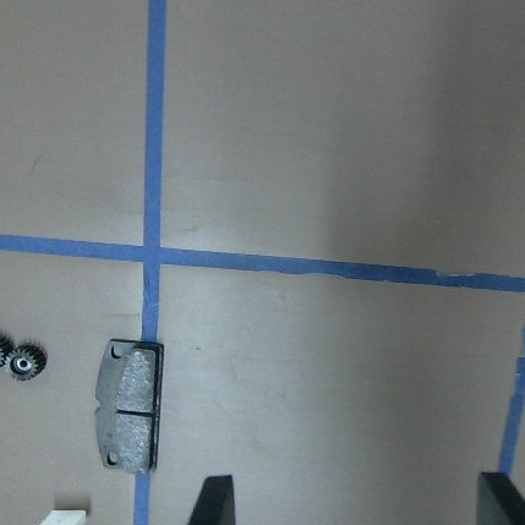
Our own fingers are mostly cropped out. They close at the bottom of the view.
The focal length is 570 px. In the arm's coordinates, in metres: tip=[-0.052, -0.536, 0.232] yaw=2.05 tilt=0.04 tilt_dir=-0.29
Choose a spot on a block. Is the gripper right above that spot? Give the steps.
Block: at (131, 404)
Where the gripper would land: (340, 340)
Error right in the picture ≈ -0.136 m
Error up in the picture ≈ -0.038 m
Picture right, in the arm's axes = (cos(yaw), sin(yaw)) = (cos(2.05), sin(2.05)) = (-0.461, 0.887)
Picture up, in the arm's axes = (-sin(yaw), cos(yaw)) = (-0.887, -0.461)
Move = error right * picture right + error up * picture up = -0.136 * (-0.461, 0.887) + (-0.038) * (-0.887, -0.461) = (0.096, -0.103) m
New position = tip + move = (-0.052, -0.536) + (0.096, -0.103) = (0.044, -0.639) m
Distance to move = sqrt(0.096^2 + (-0.103)^2) = 0.141 m
Lined up (within 0.02 m)? 0.141 >= 0.02, so no
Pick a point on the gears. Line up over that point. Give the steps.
Gears: at (10, 357)
Where the gripper would land: (340, 340)
Error right in the picture ≈ -0.208 m
Error up in the picture ≈ -0.004 m
Picture right, in the arm's axes = (cos(yaw), sin(yaw)) = (cos(2.05), sin(2.05)) = (-0.461, 0.887)
Picture up, in the arm's axes = (-sin(yaw), cos(yaw)) = (-0.887, -0.461)
Move = error right * picture right + error up * picture up = -0.208 * (-0.461, 0.887) + (-0.004) * (-0.887, -0.461) = (0.099, -0.183) m
New position = tip + move = (-0.052, -0.536) + (0.099, -0.183) = (0.047, -0.719) m
Distance to move = sqrt(0.099^2 + (-0.183)^2) = 0.208 m
Lined up already (within 0.02 m)? 0.208 >= 0.02, so no
